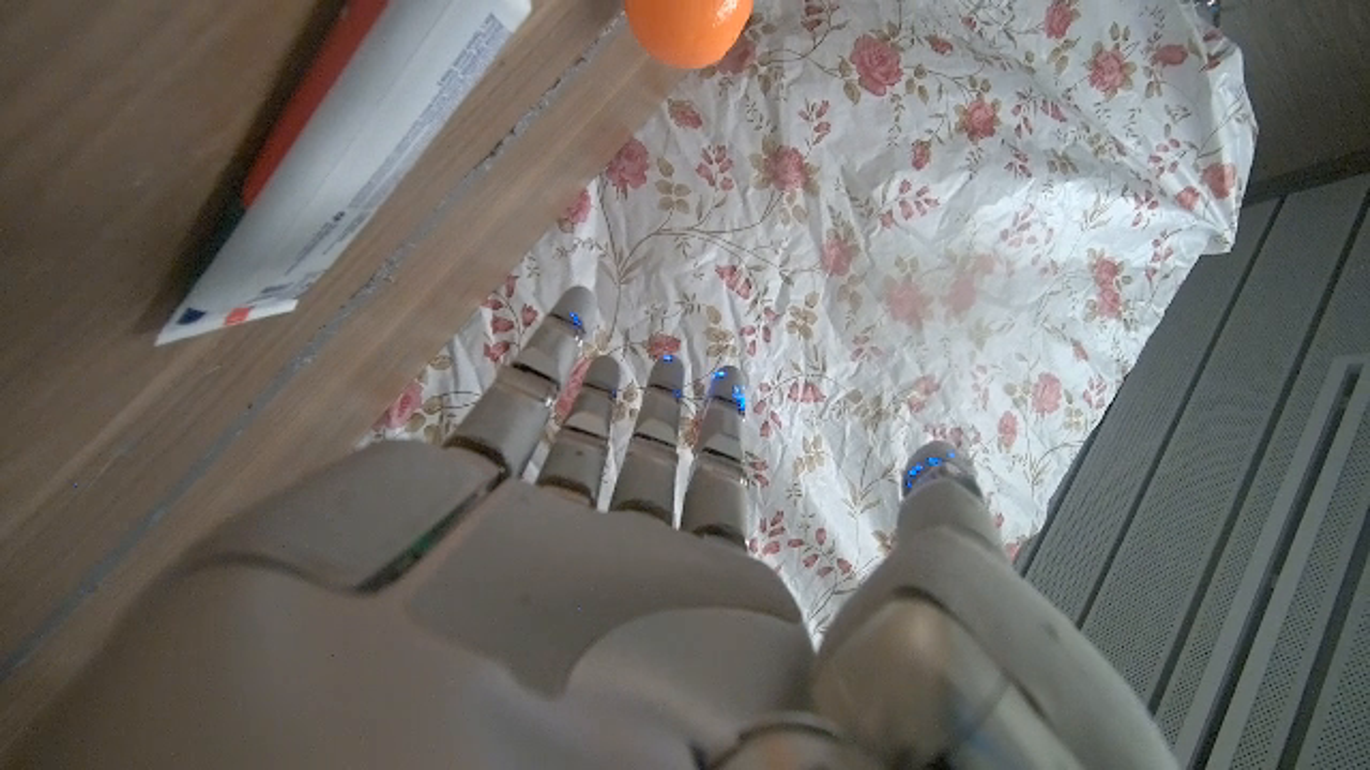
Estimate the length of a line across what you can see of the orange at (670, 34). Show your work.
Real size ≈ 5.8 cm
Edge pixels: (634, 34), (737, 34)
Size in the image = 737 - 634 = 103 px
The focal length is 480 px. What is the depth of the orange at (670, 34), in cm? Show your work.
Depth = focal length · real size / size in the image = 480 · 5.8 / 103 = 27.0 cm
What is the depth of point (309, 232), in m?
0.164
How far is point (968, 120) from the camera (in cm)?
68.7
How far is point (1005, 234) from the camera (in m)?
0.712
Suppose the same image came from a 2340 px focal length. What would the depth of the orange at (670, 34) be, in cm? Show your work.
Depth = focal length · real size / size in the image = 2340 · 5.8 / 103 = 131.8 cm
